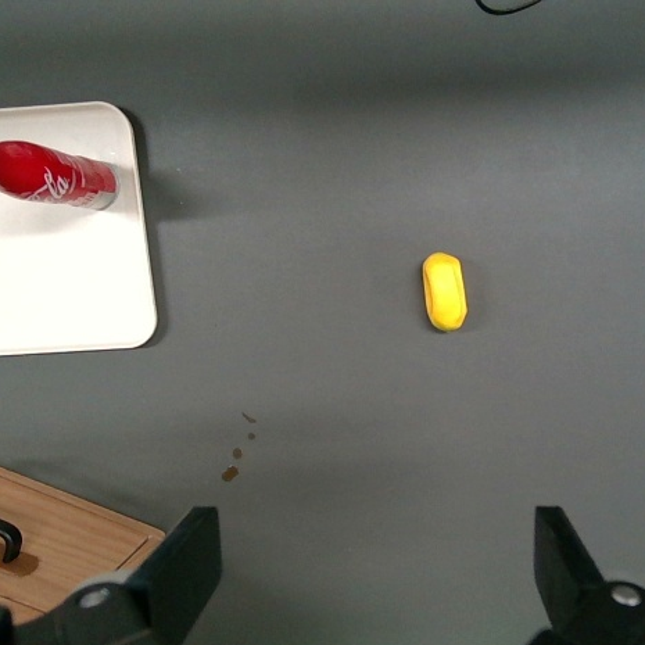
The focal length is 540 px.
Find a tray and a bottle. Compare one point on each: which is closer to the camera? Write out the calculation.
Tray: pixel (52, 285), depth ≈ 60.1 cm
Bottle: pixel (45, 174), depth ≈ 46.9 cm
Comparison: 46.9 < 60.1
Closer to the camera: bottle
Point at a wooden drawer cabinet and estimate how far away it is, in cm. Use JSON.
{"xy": [31, 548], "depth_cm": 53.4}
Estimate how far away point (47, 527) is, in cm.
56.8
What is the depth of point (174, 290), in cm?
60.0
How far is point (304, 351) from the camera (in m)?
0.606
